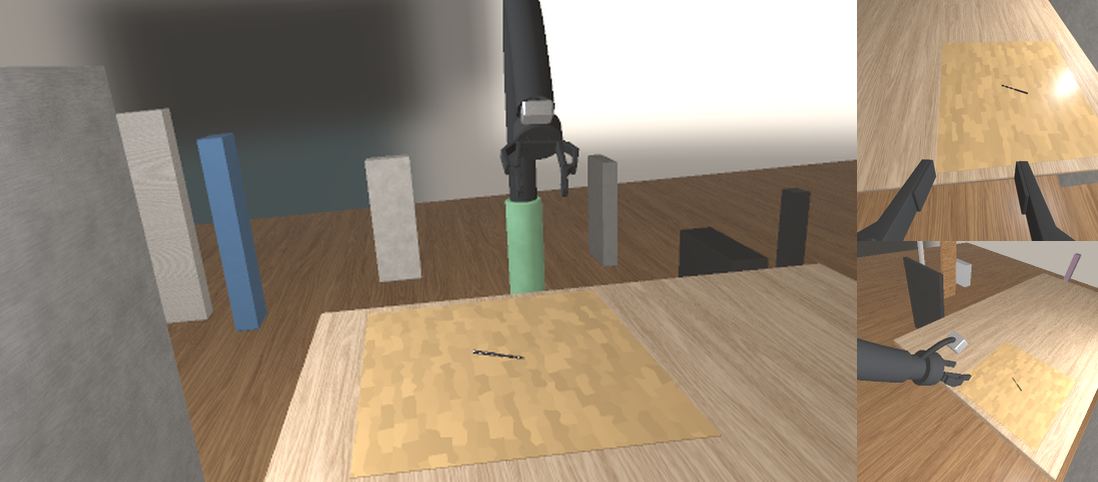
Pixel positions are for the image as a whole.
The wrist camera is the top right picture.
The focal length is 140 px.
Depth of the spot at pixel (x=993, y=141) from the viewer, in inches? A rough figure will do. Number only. 11
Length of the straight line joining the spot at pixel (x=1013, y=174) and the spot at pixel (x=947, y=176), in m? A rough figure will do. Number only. 0.12
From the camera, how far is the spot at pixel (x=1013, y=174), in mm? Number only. 251
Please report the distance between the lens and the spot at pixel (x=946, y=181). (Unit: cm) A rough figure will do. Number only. 25
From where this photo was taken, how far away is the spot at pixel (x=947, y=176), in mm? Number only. 250
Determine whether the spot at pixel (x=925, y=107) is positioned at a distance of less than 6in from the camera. No.
